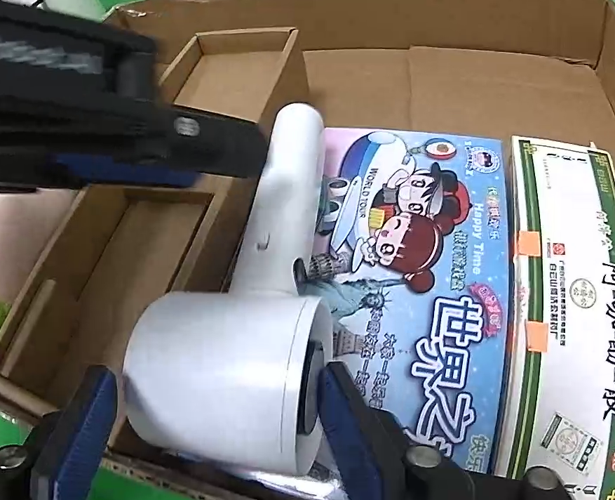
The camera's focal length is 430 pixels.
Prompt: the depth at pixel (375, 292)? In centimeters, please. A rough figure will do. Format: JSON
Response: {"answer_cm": 18}

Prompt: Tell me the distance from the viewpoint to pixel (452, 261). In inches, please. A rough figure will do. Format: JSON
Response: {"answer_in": 7}

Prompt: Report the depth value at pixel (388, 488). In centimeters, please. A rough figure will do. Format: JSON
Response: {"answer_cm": 7}

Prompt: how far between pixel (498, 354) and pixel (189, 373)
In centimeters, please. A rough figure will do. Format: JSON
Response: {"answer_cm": 12}

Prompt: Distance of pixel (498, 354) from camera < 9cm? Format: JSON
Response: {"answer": false}

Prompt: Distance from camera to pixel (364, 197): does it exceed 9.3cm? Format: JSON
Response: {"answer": true}

